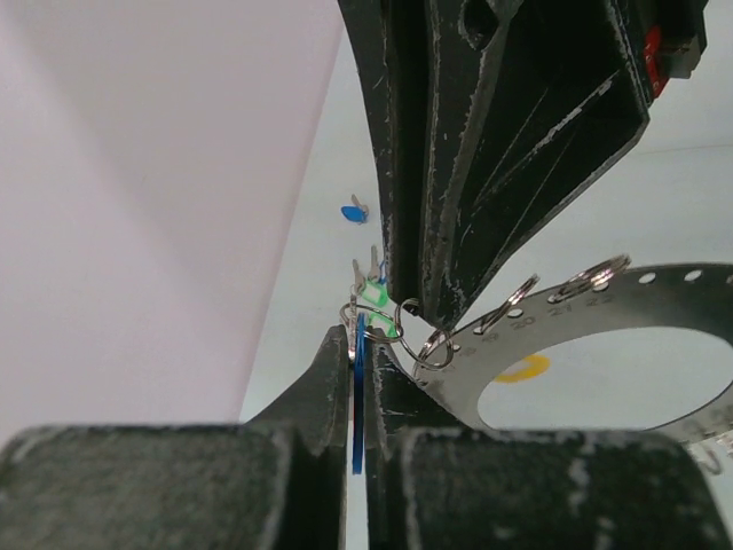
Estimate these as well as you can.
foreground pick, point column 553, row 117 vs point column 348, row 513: point column 348, row 513
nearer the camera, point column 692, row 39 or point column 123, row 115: point column 692, row 39
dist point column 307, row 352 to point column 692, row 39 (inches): 23.0
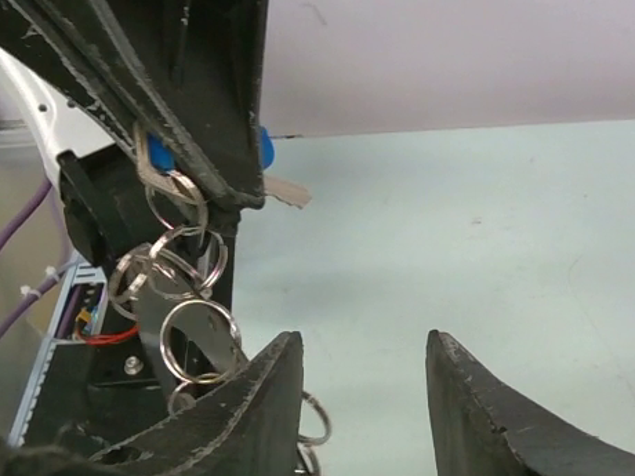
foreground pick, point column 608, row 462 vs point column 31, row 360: point column 608, row 462
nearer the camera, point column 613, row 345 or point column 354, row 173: point column 613, row 345
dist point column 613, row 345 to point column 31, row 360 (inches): 18.6
